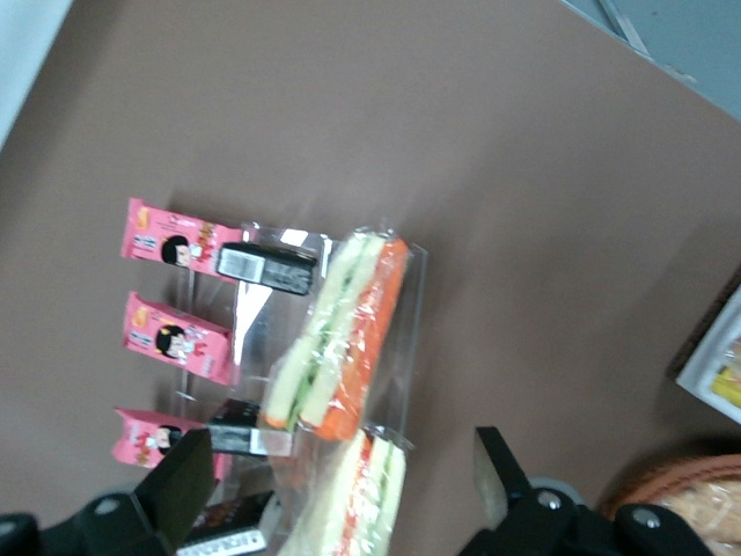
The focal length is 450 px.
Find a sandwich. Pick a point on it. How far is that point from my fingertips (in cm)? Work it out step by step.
Where the fingertips would meet: pixel (347, 432), depth ≈ 15.5 cm
Sandwich: pixel (322, 377), depth ≈ 24.4 cm
Forward = object depth - fingertip depth = 24.4 - 15.5 = 8.9 cm
Right of the fingertips ≈ -1.9 cm
Down from the fingertips ≈ 0.1 cm
Distance = sqrt(forward^2 + right^2 + down^2) = sqrt(8.9^2 + (-1.9)^2 + 0.1^2) = 9.1 cm
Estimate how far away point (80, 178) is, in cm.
48.5
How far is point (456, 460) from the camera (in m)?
0.501
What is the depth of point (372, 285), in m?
0.291
